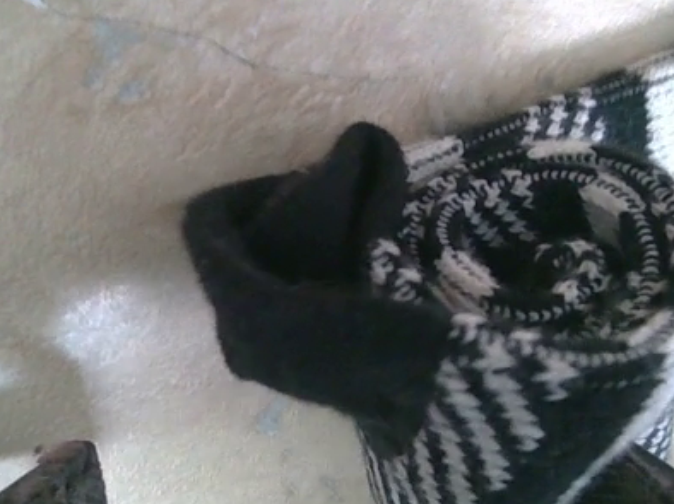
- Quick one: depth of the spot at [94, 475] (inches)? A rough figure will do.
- 4 in
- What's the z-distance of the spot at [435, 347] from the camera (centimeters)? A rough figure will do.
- 7 cm
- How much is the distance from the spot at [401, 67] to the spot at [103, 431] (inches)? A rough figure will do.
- 3 in
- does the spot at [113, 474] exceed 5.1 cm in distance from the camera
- Yes
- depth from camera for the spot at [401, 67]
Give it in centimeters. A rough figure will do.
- 10 cm
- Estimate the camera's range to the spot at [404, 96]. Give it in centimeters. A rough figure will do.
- 10 cm
